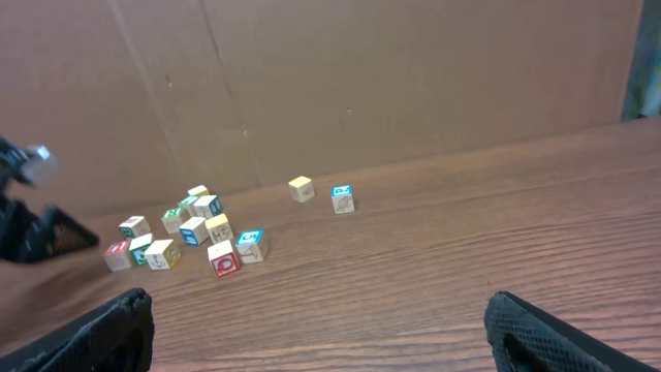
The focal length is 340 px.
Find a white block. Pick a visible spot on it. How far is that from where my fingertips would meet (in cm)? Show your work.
Where the fingertips would meet: at (326, 307), depth ≈ 9.5 cm
White block: at (193, 228), depth ≈ 48.5 cm
Forward = object depth − fingertip depth = 48.5 − 9.5 = 39.0 cm
Right of the fingertips ≈ -19.4 cm
Down from the fingertips ≈ 3.0 cm
Straight-line distance = √(forward² + right² + down²) = √(39.0² + (-19.4)² + 3.0²) = 43.7 cm
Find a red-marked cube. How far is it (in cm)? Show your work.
Location: (223, 261)
Edge pixels: (217, 243), (228, 273)
Size in the image = √((228 − 217)² + (273 − 243)²) = 32 px
Real size ≈ 4.0 cm
Depth = focal length × real size ÷ size in the image = 340 × 4.0 ÷ 32 = 42.5 cm
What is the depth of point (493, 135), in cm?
58.8
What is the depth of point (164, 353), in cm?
32.9
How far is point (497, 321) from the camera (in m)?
0.090
